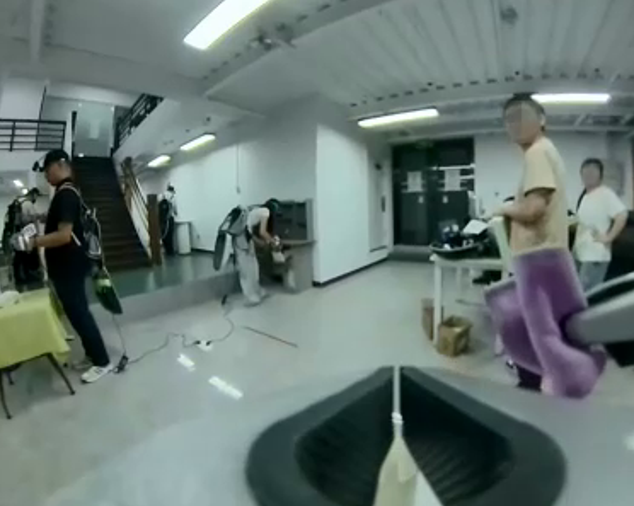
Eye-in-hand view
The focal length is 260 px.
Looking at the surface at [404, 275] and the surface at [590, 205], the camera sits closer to the surface at [590, 205].
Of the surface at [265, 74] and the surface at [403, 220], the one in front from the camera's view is the surface at [265, 74].
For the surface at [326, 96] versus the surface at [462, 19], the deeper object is the surface at [326, 96].
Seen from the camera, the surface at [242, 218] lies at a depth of 3.3 m.
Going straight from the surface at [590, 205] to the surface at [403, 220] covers 4.6 m.
